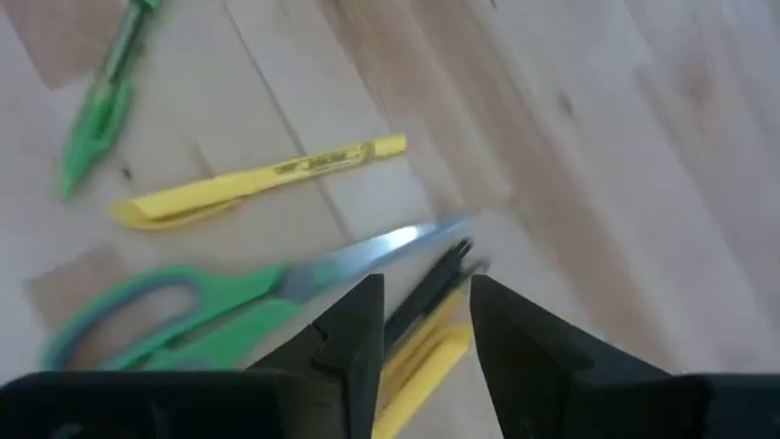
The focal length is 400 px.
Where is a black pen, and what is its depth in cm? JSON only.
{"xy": [429, 283], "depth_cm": 19.6}
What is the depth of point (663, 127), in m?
0.241
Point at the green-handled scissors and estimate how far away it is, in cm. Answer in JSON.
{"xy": [184, 310], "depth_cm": 17.6}
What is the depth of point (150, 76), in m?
0.188
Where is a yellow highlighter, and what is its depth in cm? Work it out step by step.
Location: (257, 177)
Opposite edges: (118, 221), (405, 148)
Size in the image = sqrt((405 - 118)^2 + (221 - 148)^2) = 296 px
True size: about 13.5 cm
Distance = focal length * true size / size in the image = 400 * 13.5 / 296 = 18.2 cm
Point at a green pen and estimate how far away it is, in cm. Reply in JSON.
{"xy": [104, 103], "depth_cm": 17.6}
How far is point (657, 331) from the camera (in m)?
0.222
